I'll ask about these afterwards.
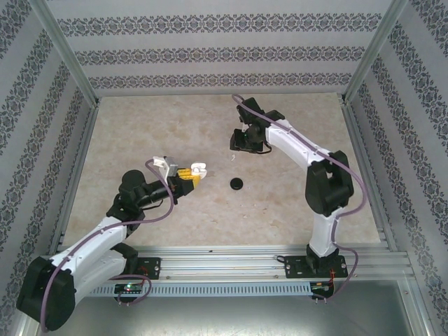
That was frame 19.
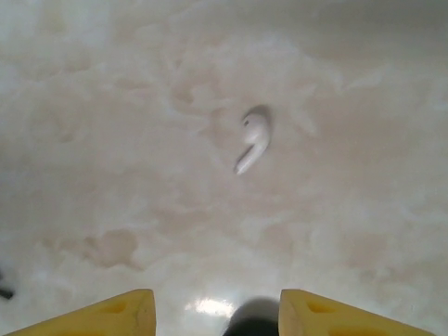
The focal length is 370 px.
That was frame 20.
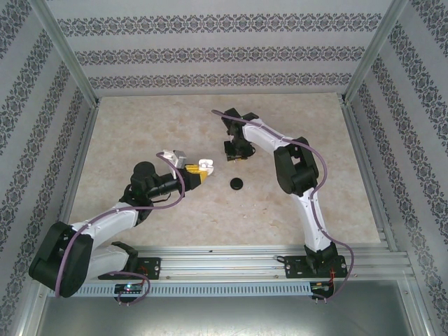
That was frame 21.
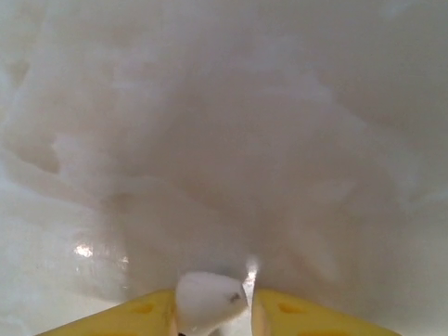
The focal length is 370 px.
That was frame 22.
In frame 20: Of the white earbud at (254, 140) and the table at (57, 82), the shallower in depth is the white earbud.
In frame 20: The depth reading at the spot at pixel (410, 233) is 18 cm.
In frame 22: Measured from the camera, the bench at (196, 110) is 8 cm away.
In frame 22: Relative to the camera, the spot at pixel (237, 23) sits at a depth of 7 cm.
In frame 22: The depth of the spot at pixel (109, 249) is 9 cm.
